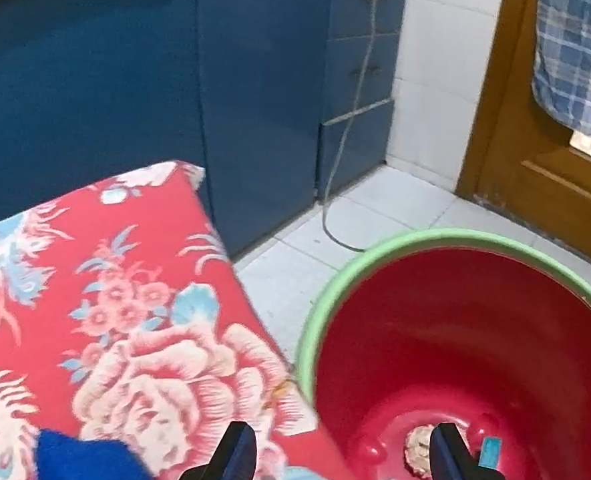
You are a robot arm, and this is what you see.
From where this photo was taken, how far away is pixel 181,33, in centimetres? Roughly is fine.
Around 64 centimetres.
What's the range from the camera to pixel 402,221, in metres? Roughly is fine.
1.23 metres from the camera.
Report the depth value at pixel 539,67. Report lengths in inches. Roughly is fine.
Pixel 539,67 sits about 37 inches away.
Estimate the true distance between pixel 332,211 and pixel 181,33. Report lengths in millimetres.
746 millimetres or so.
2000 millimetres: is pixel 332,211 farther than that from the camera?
No
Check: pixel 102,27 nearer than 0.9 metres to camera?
Yes
